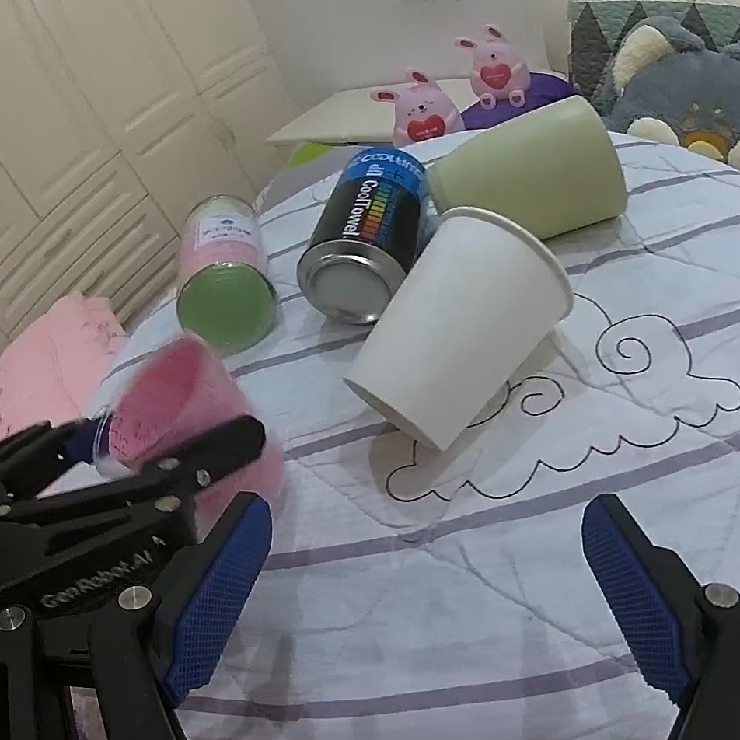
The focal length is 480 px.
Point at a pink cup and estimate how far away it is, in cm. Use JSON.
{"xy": [167, 395], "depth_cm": 19.1}
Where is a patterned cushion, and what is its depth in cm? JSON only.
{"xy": [620, 2], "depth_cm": 66.9}
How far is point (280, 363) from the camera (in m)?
0.287
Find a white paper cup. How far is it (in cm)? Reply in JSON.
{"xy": [486, 290], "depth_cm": 18.5}
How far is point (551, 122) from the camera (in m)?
0.231
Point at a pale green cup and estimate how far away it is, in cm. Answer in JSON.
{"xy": [547, 167], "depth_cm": 23.5}
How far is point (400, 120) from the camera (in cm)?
67.4
